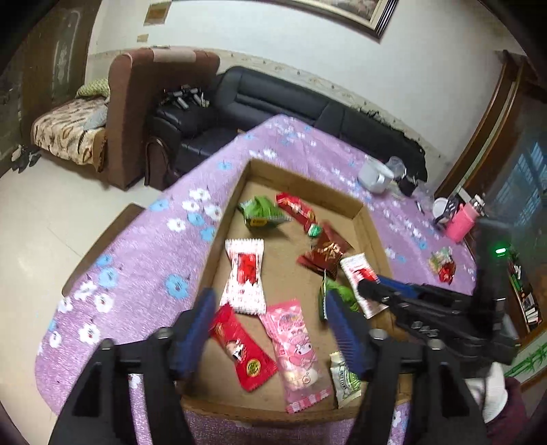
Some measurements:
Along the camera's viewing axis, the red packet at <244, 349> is 14cm out.
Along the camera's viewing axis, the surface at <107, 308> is 12cm out.
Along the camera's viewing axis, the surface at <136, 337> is 12cm out.
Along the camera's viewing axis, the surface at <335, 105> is 128cm out.
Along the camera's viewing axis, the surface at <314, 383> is 13cm out.
